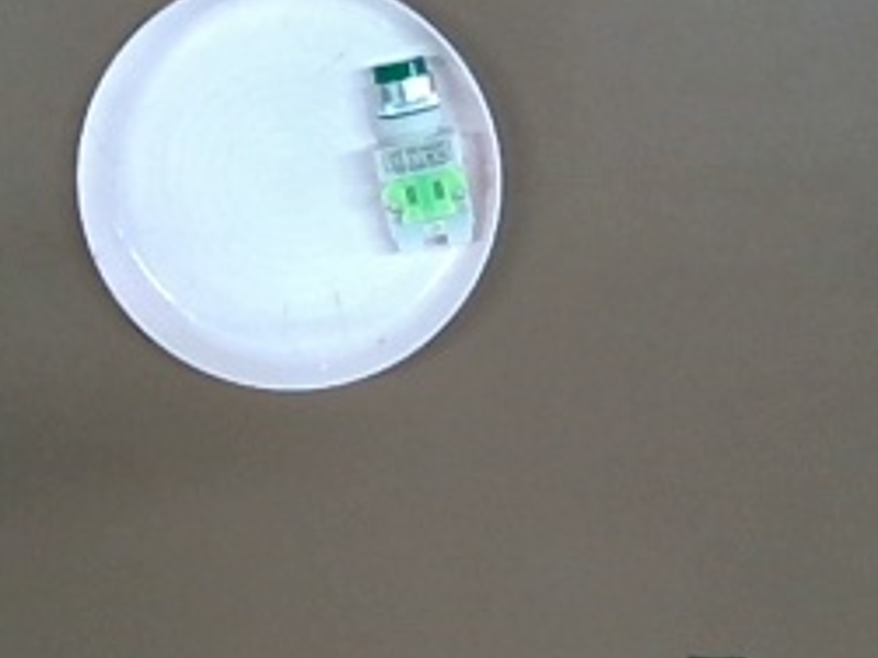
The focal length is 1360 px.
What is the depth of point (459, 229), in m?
0.60
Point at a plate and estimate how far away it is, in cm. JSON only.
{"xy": [232, 208], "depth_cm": 60.6}
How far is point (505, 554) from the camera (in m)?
0.63
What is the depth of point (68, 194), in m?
0.61
